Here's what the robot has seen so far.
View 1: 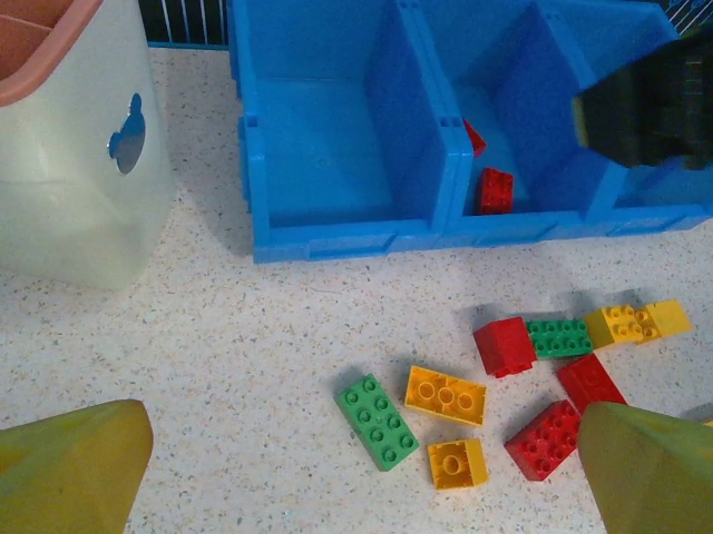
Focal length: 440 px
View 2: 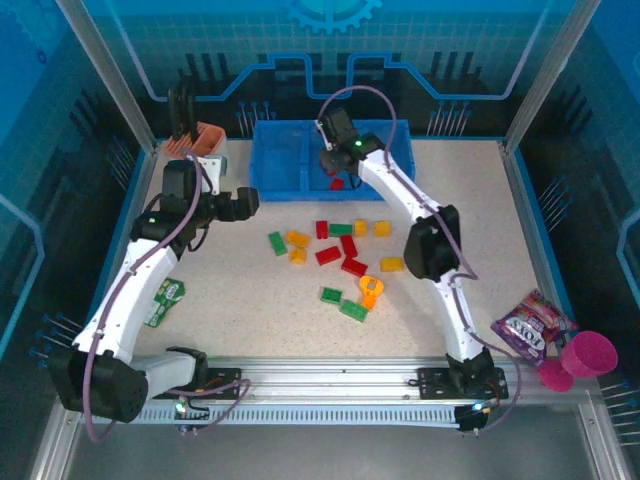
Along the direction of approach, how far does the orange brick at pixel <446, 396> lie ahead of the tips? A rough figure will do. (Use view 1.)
19 centimetres
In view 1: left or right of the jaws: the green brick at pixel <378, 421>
right
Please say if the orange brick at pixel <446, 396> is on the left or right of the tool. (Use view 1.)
right
